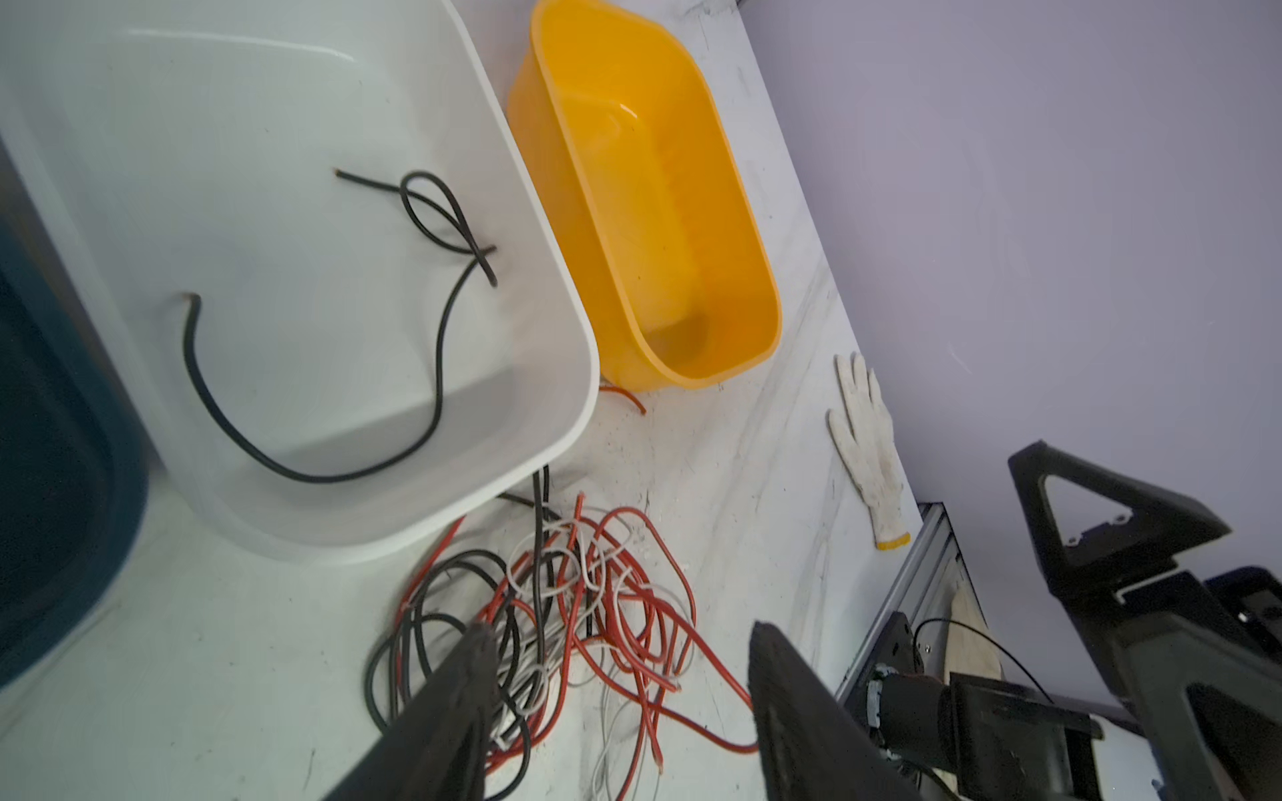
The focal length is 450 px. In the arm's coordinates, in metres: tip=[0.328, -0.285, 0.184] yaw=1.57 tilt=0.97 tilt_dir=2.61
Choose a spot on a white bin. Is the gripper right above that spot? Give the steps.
White bin: pixel (184, 115)
Spot straight below the gripper: (424, 603)
Gap right in the picture: about -0.128 m
Gap up in the picture: about 0.190 m
Picture right, in the arm's axes = (cos(yaw), sin(yaw)) = (cos(1.57), sin(1.57)) = (0.001, 1.000)
Picture up, in the arm's axes = (-sin(yaw), cos(yaw)) = (-1.000, 0.001)
Move = gap right * picture right + gap up * picture up = -0.128 * (0.001, 1.000) + 0.190 * (-1.000, 0.001) = (-0.190, -0.128) m
Goal = tip + move = (0.328, -0.285) + (-0.190, -0.128) = (0.138, -0.413) m
Distance to move = sqrt((-0.190)^2 + (-0.128)^2) = 0.229 m
Lined up (within 0.02 m)? 0.229 >= 0.02, so no
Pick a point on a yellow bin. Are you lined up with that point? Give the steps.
Yellow bin: pixel (611, 112)
Spot straight below the gripper: (424, 603)
Gap right in the picture: about 0.095 m
Gap up in the picture: about 0.342 m
Picture right, in the arm's axes = (cos(yaw), sin(yaw)) = (cos(1.57), sin(1.57)) = (0.001, 1.000)
Picture up, in the arm's axes = (-sin(yaw), cos(yaw)) = (-1.000, 0.001)
Move = gap right * picture right + gap up * picture up = 0.095 * (0.001, 1.000) + 0.342 * (-1.000, 0.001) = (-0.342, 0.095) m
Goal = tip + move = (0.328, -0.285) + (-0.342, 0.095) = (-0.014, -0.190) m
Distance to move = sqrt((-0.342)^2 + 0.095^2) = 0.355 m
Lined up (within 0.02 m)? 0.355 >= 0.02, so no
